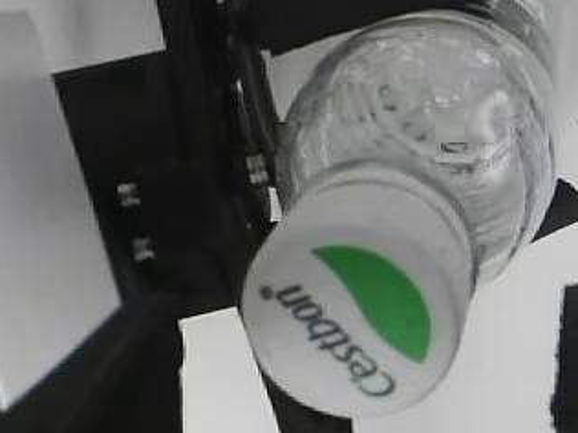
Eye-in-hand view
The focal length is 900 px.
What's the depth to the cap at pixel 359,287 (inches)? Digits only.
4.9
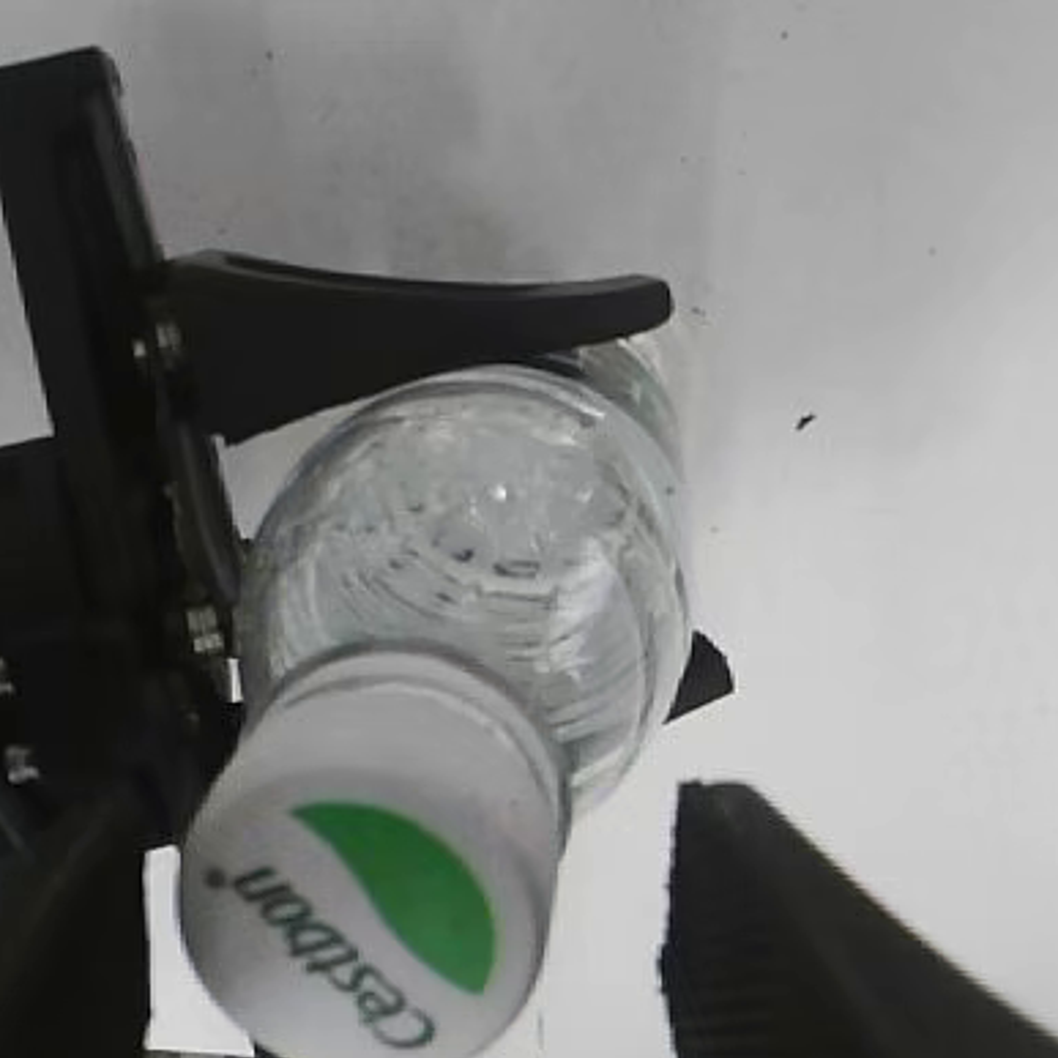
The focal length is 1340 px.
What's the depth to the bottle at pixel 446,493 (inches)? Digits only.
6.6
